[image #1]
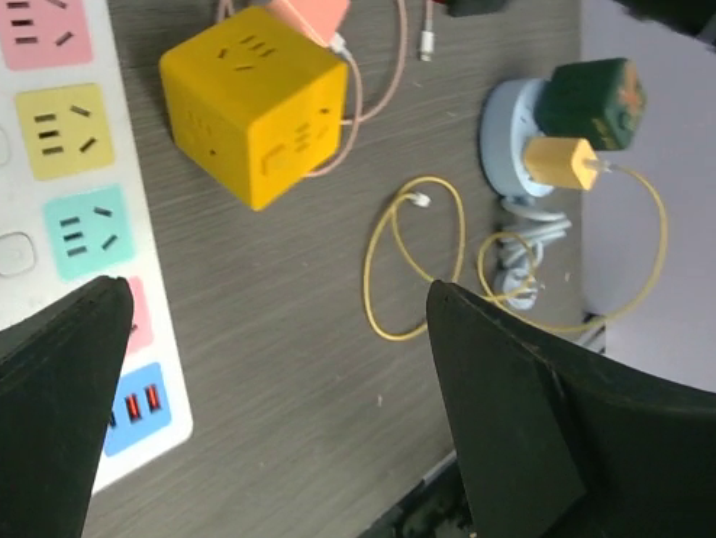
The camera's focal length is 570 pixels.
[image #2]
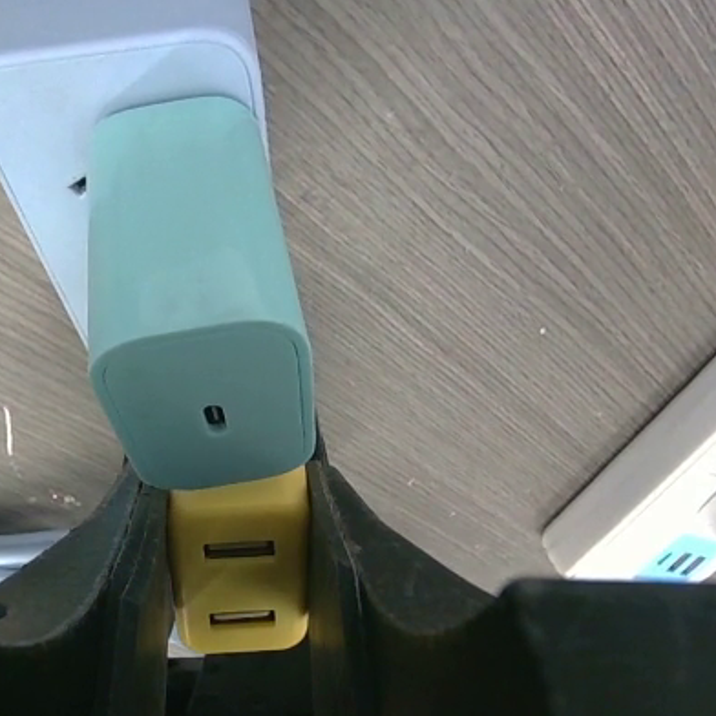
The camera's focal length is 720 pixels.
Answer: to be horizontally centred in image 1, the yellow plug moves left.
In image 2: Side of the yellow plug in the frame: left.
